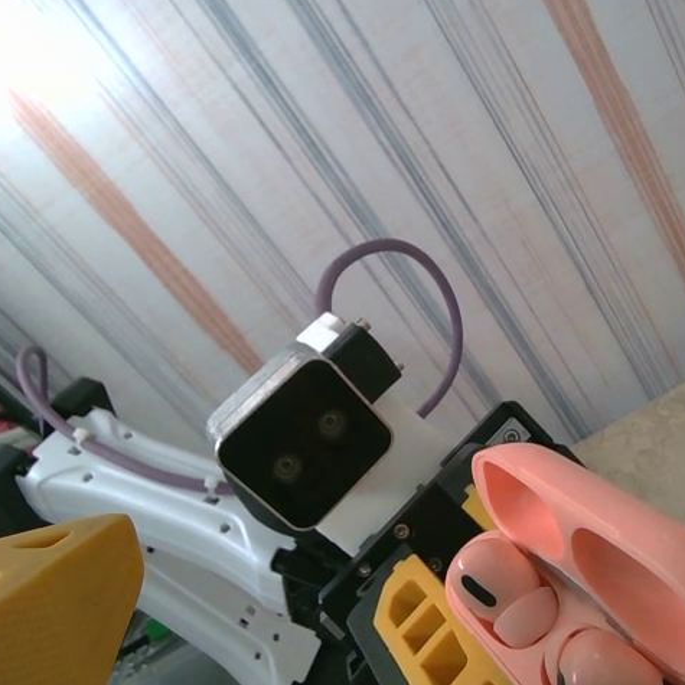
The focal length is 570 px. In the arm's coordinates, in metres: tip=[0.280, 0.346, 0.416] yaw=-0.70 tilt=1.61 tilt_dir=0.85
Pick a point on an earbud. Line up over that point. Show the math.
Earbud: pixel (492, 579)
Going straight down, the gripper lands at: (502, 637)
Gap right in the image ≈ 0.001 m
Gap up in the image ≈ 0.008 m
Image right, in the arm's axes = (cos(yaw), sin(yaw)) = (cos(-0.70), sin(-0.70)) = (0.765, -0.644)
Image up, in the arm's axes = (-sin(yaw), cos(yaw)) = (0.644, 0.765)
Move = gap right * image right + gap up * image up = 0.001 * (0.765, -0.644) + 0.008 * (0.644, 0.765) = (0.006, 0.005) m
New position = tip + move = (0.280, 0.346) + (0.006, 0.005) = (0.286, 0.351) m
Distance to move = sqrt(0.006^2 + 0.005^2) = 0.008 m
Lined up before the move (within 0.02 m)? 0.008 < 0.02, so yes
